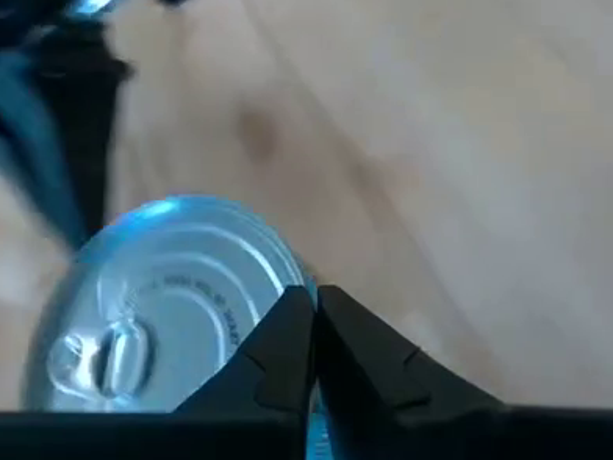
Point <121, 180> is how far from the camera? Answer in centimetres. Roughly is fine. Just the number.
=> 26
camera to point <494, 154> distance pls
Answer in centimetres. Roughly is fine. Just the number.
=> 18
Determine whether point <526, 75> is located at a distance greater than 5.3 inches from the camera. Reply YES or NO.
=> YES.
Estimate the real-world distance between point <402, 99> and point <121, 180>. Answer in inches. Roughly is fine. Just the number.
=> 6
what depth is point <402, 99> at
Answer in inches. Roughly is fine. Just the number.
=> 8
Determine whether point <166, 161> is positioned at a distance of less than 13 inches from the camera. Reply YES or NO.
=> YES.
